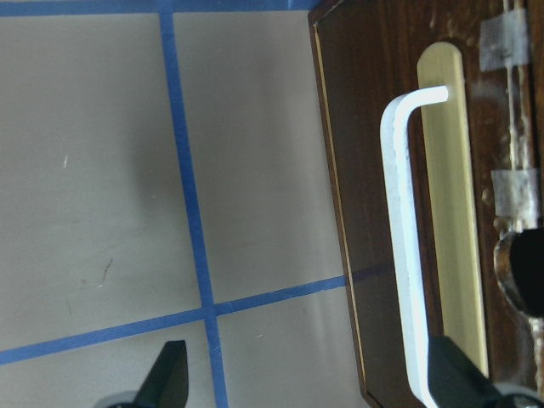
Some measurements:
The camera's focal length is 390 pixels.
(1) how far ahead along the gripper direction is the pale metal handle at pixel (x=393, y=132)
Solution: About 3.1 centimeters
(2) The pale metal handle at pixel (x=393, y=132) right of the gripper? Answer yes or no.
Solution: Yes
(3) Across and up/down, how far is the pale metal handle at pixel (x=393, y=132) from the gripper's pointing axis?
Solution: Right by 4.2 centimeters, up by 8.8 centimeters
